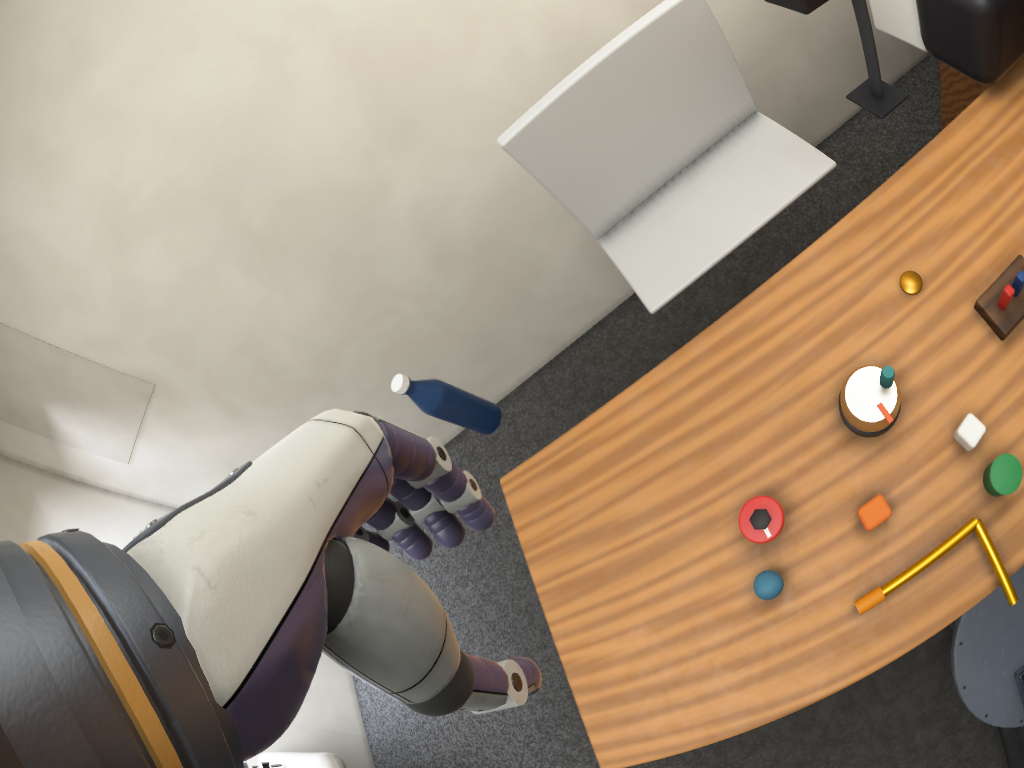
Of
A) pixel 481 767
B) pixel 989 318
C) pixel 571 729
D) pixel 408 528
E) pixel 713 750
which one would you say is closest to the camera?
pixel 408 528

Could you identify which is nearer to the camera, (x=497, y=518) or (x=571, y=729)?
(x=571, y=729)

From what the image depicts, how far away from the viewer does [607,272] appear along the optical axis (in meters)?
1.617

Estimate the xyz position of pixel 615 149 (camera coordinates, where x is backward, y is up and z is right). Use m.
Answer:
(-0.737, 0.417, 0.184)

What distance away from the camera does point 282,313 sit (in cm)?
132.0

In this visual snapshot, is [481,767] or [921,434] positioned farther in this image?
[481,767]

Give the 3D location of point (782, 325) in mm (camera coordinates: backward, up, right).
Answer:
(-636, 92, 423)

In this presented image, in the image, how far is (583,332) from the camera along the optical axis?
6.033 ft

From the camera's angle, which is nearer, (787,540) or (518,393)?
(787,540)

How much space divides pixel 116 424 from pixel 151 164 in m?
1.133

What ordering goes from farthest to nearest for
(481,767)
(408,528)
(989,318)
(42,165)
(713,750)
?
(481,767) → (713,750) → (42,165) → (989,318) → (408,528)

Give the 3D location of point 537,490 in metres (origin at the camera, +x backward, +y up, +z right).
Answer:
(-0.844, -0.198, 0.047)

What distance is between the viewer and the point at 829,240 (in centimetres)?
61.1

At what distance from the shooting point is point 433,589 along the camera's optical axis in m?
1.924

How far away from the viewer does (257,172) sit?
960 mm

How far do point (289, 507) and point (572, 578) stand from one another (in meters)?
0.736

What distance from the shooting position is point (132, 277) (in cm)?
101.0

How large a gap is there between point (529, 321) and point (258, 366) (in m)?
0.994

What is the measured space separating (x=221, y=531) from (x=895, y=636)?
0.702 metres

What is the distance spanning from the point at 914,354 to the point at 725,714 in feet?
1.902

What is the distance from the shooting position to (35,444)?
1.254 m

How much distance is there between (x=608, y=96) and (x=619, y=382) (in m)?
1.142

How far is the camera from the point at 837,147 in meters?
1.300
